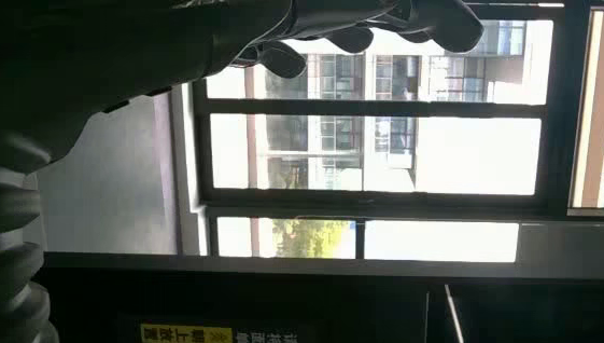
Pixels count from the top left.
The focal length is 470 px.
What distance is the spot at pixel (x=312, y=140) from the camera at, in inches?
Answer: 118.8 in or so.
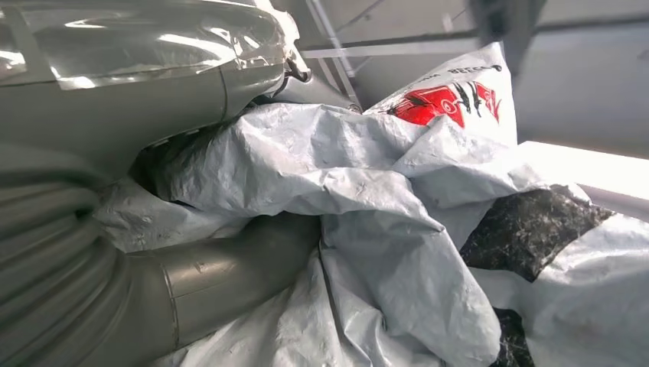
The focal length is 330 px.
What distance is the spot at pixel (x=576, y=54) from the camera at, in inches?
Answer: 72.1 in or so.
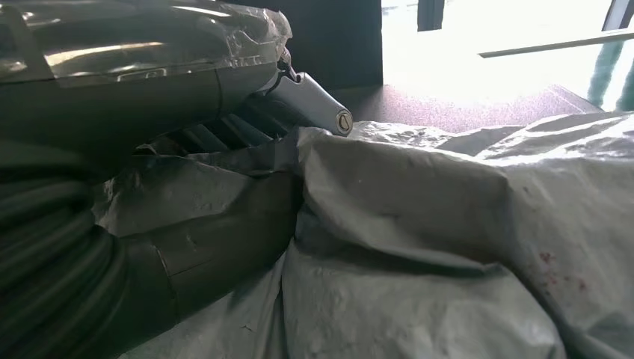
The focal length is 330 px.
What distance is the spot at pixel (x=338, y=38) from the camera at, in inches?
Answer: 12.5 in or so.
